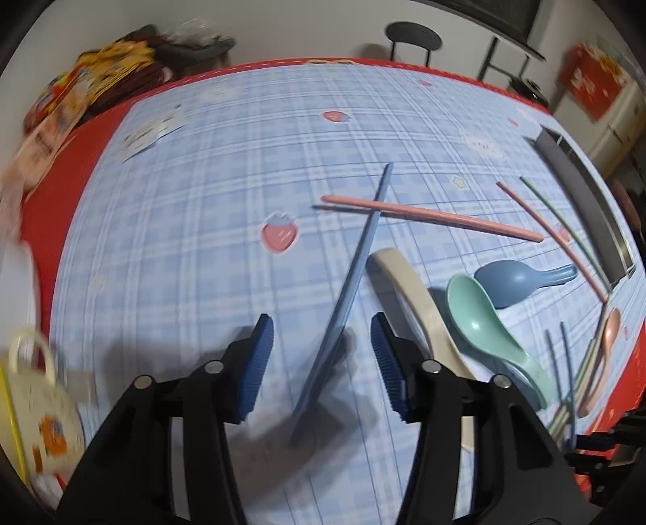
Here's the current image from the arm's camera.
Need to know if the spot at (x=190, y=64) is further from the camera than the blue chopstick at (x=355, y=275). Yes.
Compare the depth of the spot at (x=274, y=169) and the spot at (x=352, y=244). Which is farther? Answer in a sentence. That would be the spot at (x=274, y=169).
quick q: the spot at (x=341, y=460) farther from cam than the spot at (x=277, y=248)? No.
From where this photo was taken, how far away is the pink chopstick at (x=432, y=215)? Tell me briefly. About 181mm.
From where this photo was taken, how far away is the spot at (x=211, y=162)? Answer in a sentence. It's 201mm away.
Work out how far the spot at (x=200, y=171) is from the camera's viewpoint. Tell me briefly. Approximately 196mm.
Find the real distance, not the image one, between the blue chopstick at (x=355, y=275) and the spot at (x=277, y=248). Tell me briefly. Estimated: 54mm.
